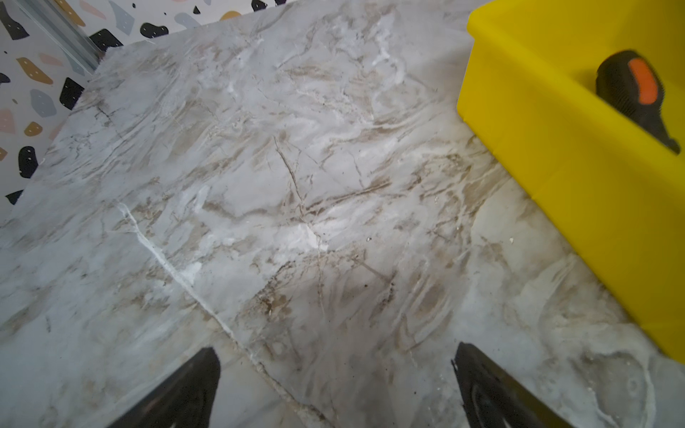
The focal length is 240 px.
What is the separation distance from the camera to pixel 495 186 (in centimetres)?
19.6

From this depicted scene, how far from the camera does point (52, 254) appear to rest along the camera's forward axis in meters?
0.242

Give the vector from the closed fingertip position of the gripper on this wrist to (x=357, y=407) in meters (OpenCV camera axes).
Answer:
(0.012, 0.054, 0.053)

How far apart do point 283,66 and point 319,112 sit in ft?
0.350

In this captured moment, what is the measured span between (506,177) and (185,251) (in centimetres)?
28.4

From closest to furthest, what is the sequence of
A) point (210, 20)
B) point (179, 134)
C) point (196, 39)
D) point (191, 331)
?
point (191, 331) → point (179, 134) → point (196, 39) → point (210, 20)

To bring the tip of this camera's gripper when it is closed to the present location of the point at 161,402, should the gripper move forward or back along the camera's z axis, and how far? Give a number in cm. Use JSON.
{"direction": "back", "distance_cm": 2.7}

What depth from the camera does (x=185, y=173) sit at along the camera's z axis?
0.261m

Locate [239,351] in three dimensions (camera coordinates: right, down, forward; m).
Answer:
(-0.071, 0.085, 0.173)

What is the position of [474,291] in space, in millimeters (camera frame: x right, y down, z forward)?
(93, 43, 164)

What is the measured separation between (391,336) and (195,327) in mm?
148

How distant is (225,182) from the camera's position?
246 millimetres

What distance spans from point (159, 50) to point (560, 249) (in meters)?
0.579

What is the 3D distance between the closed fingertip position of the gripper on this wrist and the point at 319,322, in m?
0.081

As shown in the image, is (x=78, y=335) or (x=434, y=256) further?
(x=78, y=335)

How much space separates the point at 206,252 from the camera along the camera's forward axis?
21.3cm

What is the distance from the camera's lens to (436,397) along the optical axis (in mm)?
143

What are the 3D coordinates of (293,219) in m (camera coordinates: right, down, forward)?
(-0.040, -0.003, 0.213)

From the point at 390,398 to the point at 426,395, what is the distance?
22 millimetres

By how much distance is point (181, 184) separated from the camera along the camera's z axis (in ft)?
0.837

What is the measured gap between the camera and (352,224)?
202 mm

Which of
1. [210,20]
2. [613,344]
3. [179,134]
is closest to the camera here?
[613,344]

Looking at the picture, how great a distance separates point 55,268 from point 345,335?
0.958 feet

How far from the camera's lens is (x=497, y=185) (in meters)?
0.196

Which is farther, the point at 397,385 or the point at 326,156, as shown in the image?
the point at 326,156

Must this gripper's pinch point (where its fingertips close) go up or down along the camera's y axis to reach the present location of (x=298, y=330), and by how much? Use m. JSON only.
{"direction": "down", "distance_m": 0.020}
